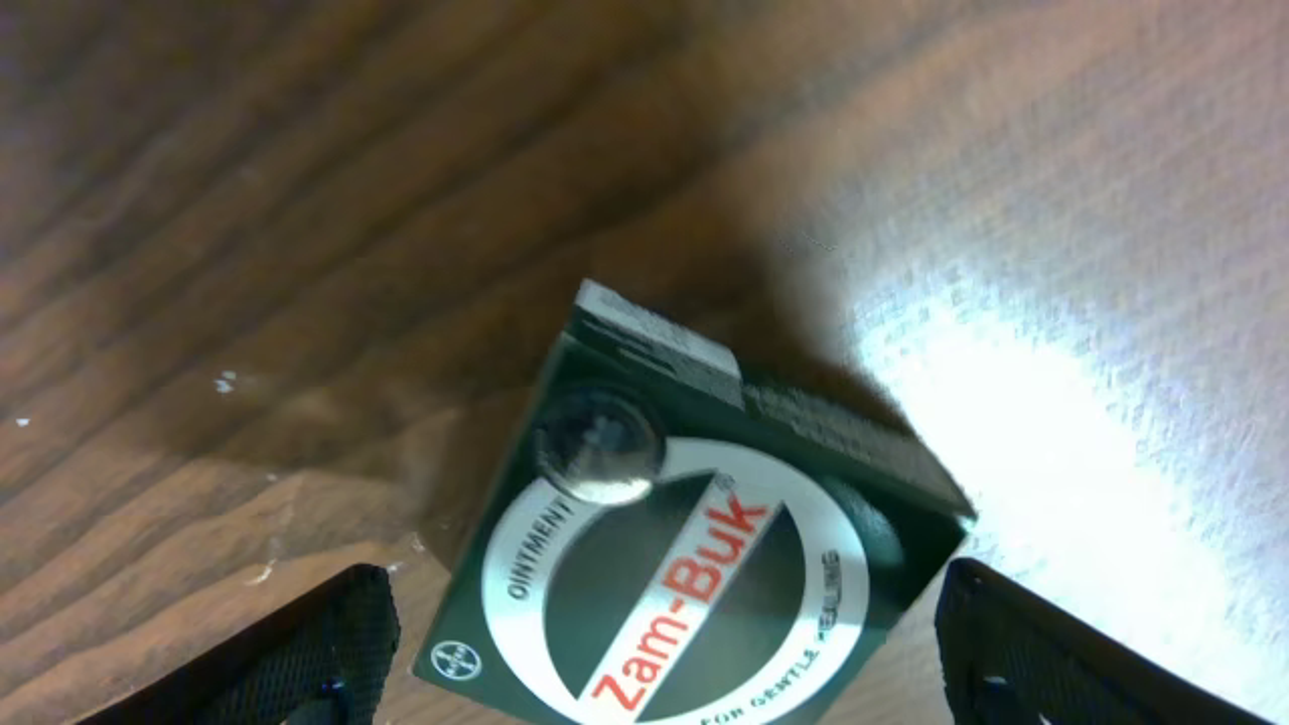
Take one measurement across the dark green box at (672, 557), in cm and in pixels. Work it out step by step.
Physical size ≈ 6.0 cm
Edge pixels: (500, 476), (871, 651)
Size in the image = sqrt((871 - 500)^2 + (651 - 476)^2) = 410 px
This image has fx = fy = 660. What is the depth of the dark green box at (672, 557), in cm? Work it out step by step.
Distance from the camera = focal length * physical size / size in the image = 660 * 6.0 / 410 = 9.7 cm
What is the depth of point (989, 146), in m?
0.09
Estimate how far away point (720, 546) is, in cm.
9.1
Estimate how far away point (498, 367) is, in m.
0.11
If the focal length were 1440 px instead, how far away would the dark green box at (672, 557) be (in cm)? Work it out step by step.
Distance from the camera = focal length * physical size / size in the image = 1440 * 6.0 / 410 = 21.1 cm
